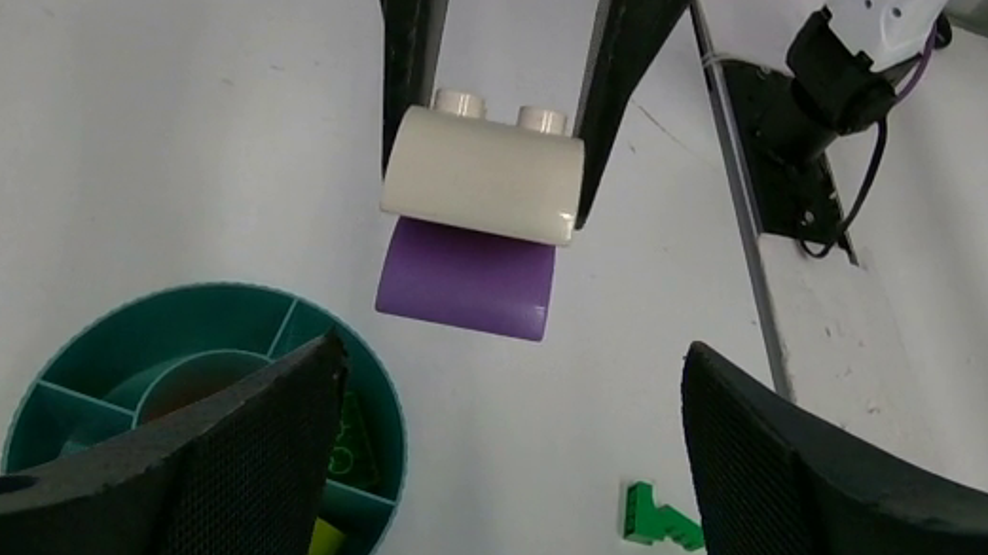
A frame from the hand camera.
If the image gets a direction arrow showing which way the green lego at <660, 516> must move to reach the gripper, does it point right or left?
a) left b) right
a

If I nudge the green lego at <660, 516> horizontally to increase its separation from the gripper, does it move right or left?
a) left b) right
b

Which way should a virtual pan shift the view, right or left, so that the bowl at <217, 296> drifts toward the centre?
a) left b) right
a

